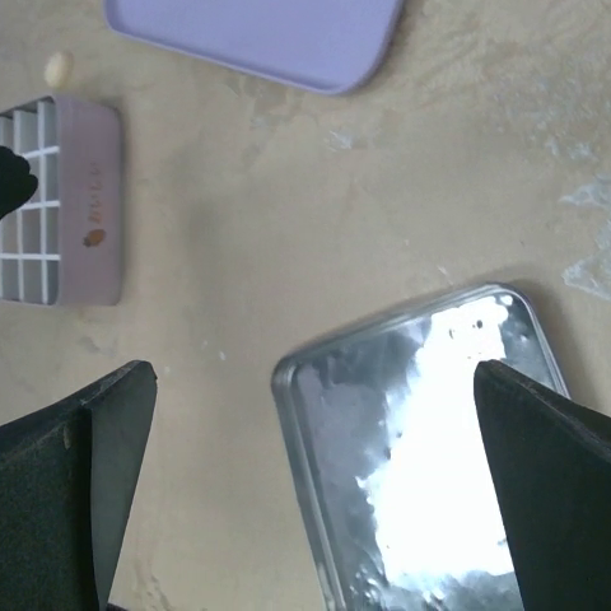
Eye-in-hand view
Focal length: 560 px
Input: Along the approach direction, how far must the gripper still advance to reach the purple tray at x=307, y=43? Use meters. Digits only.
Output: 0.277
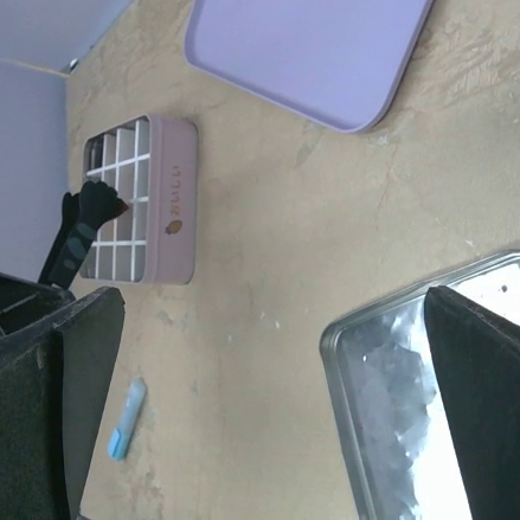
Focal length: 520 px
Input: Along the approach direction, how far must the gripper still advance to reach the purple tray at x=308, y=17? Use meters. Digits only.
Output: 0.347
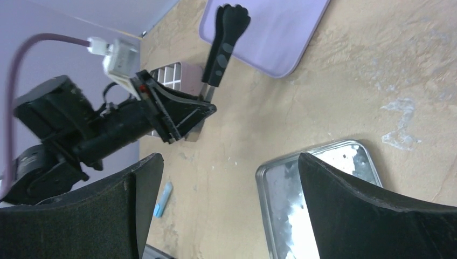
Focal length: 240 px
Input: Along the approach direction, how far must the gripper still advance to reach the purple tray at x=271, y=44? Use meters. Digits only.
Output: 0.289
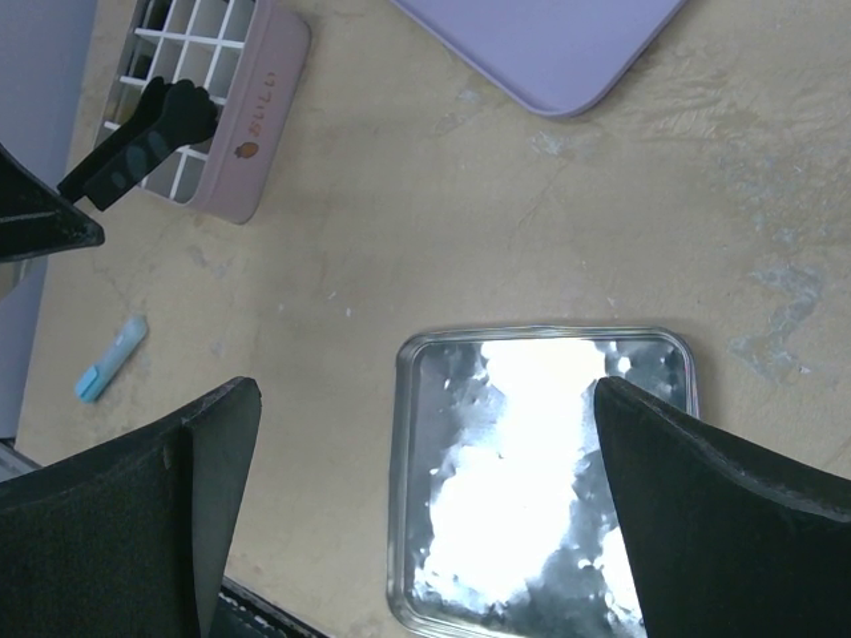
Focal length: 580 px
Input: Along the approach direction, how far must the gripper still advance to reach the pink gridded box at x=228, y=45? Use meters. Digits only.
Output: 0.379
